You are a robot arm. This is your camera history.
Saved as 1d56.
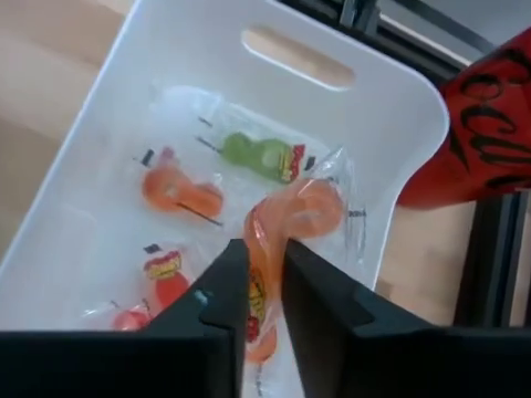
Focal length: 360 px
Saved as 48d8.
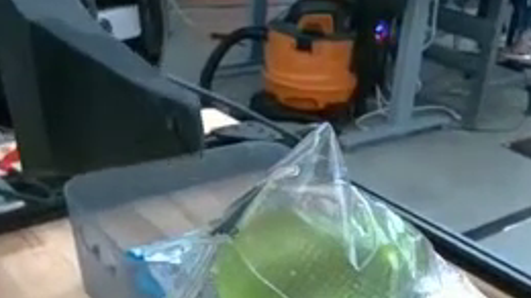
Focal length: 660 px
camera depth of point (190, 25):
447.7 centimeters
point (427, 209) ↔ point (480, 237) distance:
25.4 centimeters
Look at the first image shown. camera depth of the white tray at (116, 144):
19.4 centimeters
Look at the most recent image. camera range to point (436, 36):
364.1 centimeters
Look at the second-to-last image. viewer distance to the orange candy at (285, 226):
11.4 centimeters
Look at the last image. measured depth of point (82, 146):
16.1 centimeters
